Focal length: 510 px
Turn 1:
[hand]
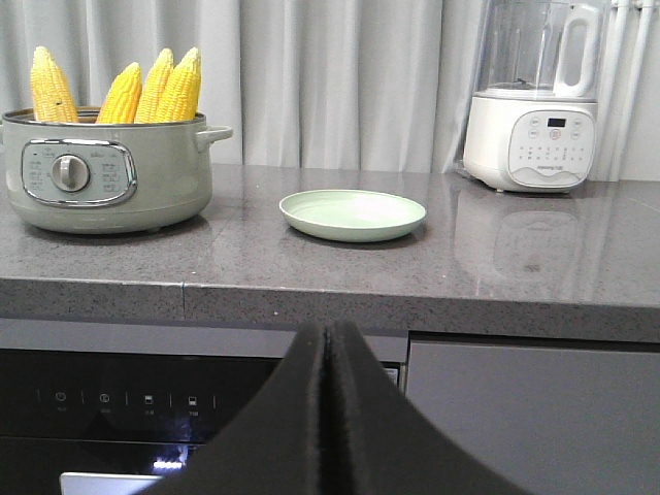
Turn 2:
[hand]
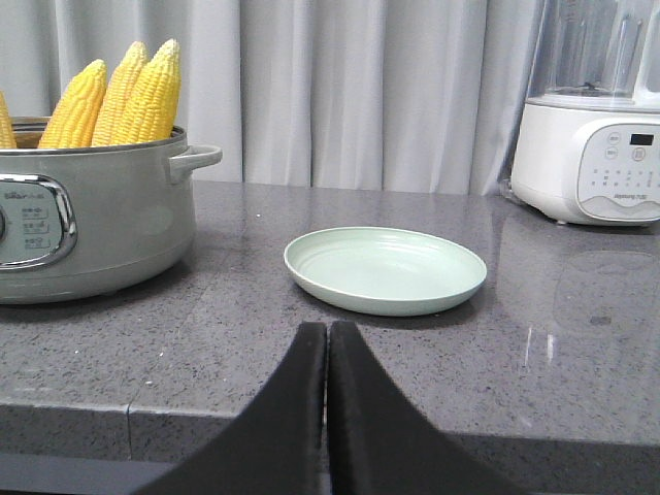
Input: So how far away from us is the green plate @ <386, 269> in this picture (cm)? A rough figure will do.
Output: 53cm
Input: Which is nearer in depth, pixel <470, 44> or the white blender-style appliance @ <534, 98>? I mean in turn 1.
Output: the white blender-style appliance @ <534, 98>
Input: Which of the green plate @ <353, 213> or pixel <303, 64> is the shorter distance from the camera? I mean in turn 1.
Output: the green plate @ <353, 213>
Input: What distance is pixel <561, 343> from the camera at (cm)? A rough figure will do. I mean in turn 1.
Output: 53cm
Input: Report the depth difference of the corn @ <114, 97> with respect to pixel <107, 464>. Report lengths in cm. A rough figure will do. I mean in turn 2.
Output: 20cm
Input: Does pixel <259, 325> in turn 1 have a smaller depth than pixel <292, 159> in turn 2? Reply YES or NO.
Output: YES
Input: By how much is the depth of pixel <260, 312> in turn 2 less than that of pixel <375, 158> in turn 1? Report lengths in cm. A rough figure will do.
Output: 67cm
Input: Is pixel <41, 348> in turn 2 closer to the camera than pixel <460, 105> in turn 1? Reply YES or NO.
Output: YES
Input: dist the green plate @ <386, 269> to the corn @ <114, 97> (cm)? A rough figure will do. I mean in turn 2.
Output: 33cm
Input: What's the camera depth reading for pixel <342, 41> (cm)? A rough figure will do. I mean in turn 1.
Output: 102cm
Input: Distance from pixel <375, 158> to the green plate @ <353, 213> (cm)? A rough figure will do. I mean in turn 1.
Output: 41cm
